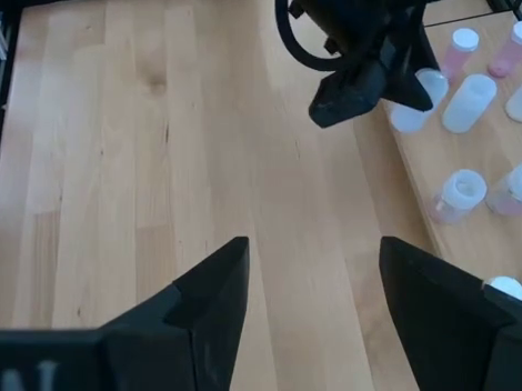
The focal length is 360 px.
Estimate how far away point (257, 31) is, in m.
0.537
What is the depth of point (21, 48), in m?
0.561
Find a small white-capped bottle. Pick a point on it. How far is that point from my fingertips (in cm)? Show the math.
Where the fingertips would meet: at (315, 248), depth ≈ 10.9 cm
Small white-capped bottle: at (458, 197), depth ≈ 30.9 cm
Forward = object depth − fingertip depth = 30.9 − 10.9 = 20.0 cm
Right of the fingertips ≈ 14.3 cm
Down from the fingertips ≈ -1.0 cm
Total distance = √(forward² + right² + down²) = √(20.0² + 14.3² + (-1.0)²) = 24.6 cm
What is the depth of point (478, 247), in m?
0.347
